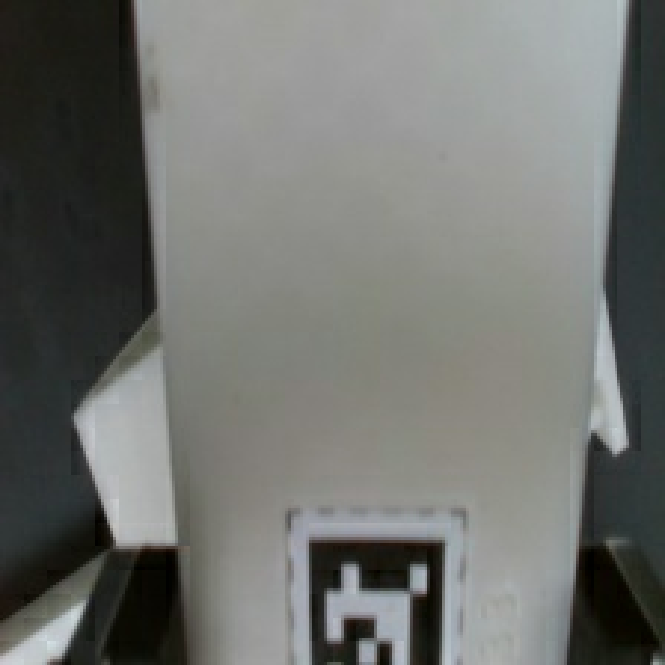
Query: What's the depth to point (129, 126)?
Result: Approximately 229 mm.
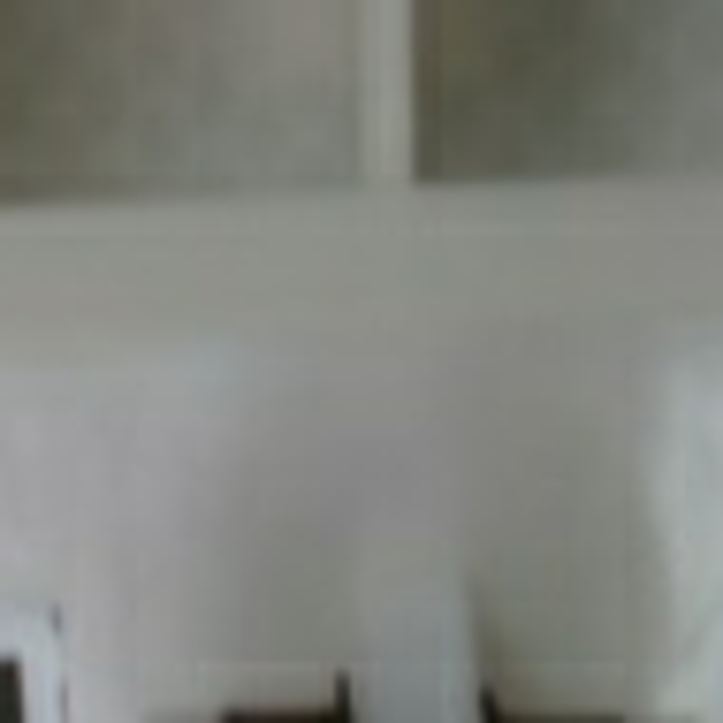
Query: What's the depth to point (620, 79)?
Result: Approximately 133 mm.
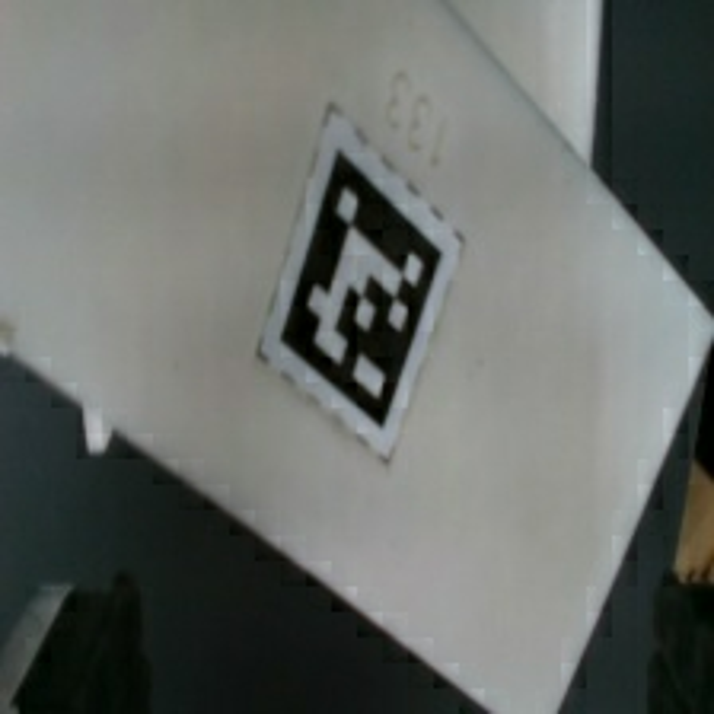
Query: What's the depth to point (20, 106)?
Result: Approximately 72 mm.
